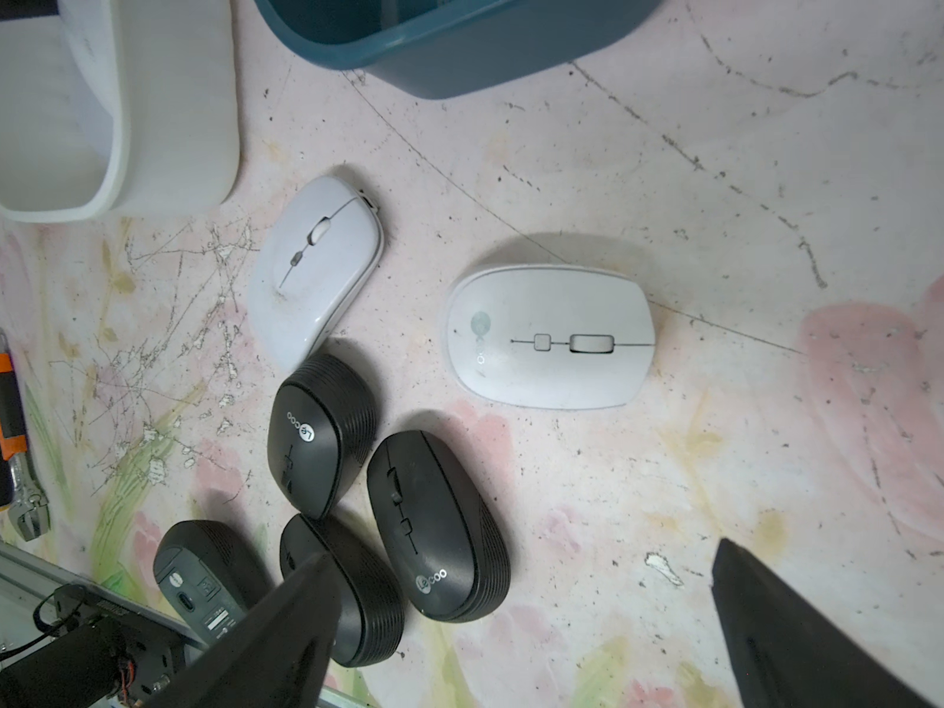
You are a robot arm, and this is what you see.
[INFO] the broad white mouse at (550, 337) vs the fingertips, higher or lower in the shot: higher
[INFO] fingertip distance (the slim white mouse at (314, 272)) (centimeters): 17.4
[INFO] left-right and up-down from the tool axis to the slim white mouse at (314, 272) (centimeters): left by 10.8; up by 2.9
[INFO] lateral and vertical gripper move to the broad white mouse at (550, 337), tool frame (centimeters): right by 1.0; up by 2.1
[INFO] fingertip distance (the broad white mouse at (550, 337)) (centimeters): 8.3
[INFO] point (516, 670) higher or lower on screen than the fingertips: lower
